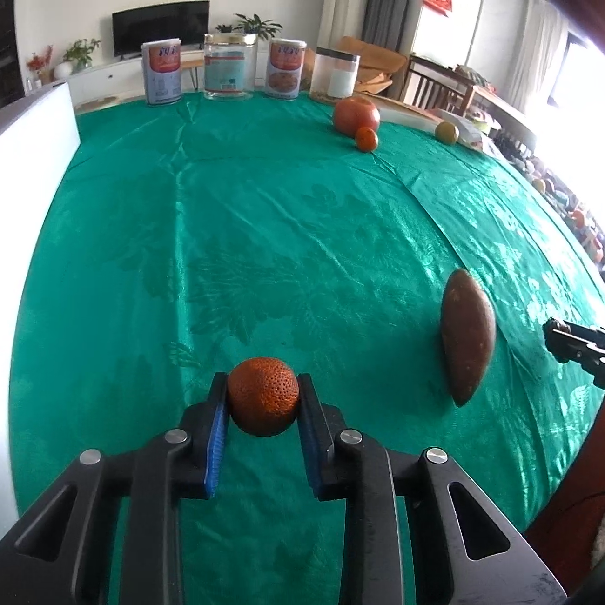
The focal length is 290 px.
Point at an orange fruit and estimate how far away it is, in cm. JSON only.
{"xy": [262, 385], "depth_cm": 9.8}
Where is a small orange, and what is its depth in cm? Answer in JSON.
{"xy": [366, 137], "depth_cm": 29.4}
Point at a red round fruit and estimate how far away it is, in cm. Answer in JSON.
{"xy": [355, 112], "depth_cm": 30.1}
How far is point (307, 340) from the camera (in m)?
0.16
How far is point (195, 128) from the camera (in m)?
0.31
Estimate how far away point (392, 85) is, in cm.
172.8
